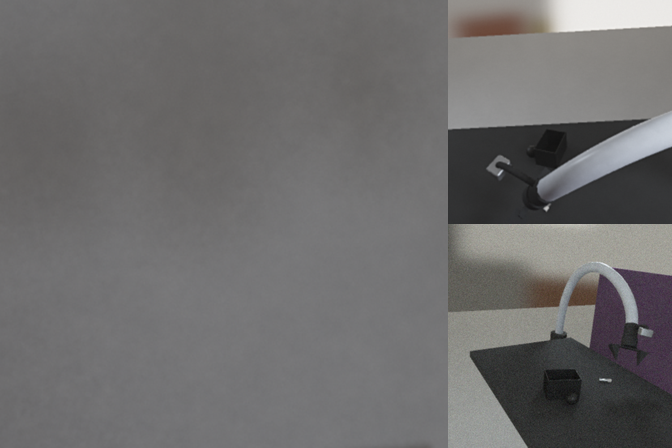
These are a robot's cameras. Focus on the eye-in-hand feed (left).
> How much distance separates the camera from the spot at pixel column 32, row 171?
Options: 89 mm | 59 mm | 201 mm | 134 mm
201 mm
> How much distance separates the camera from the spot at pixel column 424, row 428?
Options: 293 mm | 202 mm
202 mm
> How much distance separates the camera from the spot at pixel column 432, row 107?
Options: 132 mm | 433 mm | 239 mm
239 mm
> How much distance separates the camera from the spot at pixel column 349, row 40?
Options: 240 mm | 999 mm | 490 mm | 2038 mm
240 mm
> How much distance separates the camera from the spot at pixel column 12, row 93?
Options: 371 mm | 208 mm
208 mm
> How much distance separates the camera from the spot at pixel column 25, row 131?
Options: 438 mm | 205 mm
205 mm
